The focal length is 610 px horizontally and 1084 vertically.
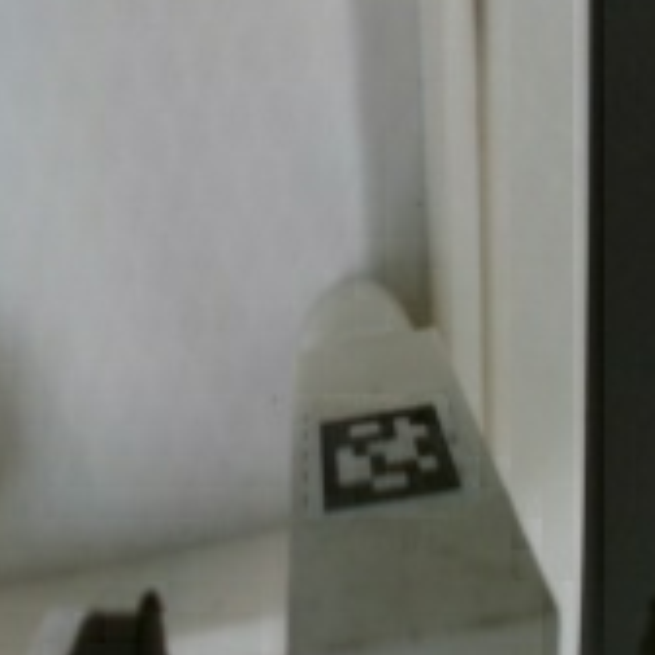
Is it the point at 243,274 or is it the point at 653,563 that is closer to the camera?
the point at 243,274

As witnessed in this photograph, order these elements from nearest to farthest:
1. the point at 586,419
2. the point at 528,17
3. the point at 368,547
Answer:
the point at 368,547 → the point at 528,17 → the point at 586,419

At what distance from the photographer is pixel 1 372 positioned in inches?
5.96

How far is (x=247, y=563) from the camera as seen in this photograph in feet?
0.51

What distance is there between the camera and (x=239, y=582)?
153 mm

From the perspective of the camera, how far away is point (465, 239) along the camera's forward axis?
12.9 centimetres

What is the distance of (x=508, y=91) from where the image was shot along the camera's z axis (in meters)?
0.12

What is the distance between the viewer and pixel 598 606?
0.567ft

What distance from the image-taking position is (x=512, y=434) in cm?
13.3

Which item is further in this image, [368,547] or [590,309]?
[590,309]

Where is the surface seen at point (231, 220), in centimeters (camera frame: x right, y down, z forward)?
(-2.3, -1.4, 14.8)

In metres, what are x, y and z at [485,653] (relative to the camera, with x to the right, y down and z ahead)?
(0.018, 0.021, 0.068)

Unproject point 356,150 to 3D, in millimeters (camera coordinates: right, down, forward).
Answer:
(7, -24, 147)

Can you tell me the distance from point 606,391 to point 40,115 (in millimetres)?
145

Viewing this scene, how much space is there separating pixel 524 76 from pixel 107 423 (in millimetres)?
107

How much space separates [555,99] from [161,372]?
97mm

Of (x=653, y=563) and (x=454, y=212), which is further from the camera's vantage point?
(x=653, y=563)

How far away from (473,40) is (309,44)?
39mm

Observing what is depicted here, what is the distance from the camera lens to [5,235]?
0.481ft

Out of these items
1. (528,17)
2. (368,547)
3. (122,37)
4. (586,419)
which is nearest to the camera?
(368,547)

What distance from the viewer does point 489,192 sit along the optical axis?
0.13 m

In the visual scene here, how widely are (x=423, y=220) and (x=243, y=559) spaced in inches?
2.58
